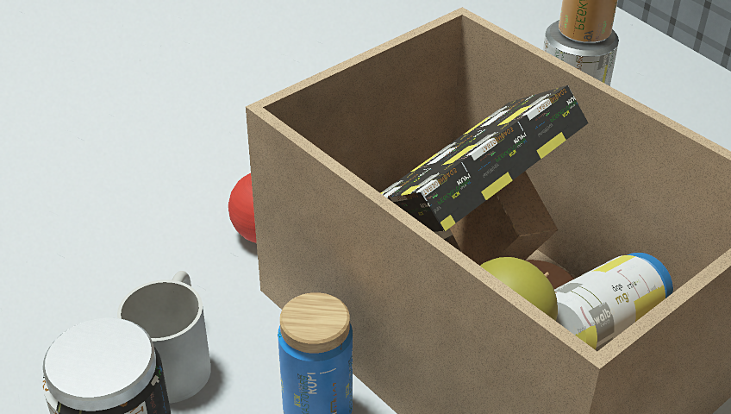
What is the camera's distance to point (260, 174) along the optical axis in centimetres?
89.5

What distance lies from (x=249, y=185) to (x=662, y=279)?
0.407m

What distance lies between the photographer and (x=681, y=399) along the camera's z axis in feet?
2.646

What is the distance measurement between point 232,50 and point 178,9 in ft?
0.442

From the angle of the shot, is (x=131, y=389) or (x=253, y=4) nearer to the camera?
(x=131, y=389)

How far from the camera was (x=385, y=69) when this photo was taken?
94.6 centimetres

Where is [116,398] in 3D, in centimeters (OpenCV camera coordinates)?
(-18.0, 13.9, 73.6)

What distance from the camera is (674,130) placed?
0.842 metres

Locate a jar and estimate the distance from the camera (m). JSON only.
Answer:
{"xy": [315, 355], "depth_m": 0.806}

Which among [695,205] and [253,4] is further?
[253,4]

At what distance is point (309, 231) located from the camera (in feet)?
2.854

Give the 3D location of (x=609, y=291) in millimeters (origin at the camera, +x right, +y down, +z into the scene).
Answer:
(196, 68, 819)

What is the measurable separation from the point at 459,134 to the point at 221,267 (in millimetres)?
282

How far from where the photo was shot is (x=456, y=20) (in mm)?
980

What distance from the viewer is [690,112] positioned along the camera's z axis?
1.243 metres

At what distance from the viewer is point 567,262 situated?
102.1 centimetres

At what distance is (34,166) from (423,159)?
44.4cm

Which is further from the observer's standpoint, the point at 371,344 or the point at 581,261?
the point at 581,261
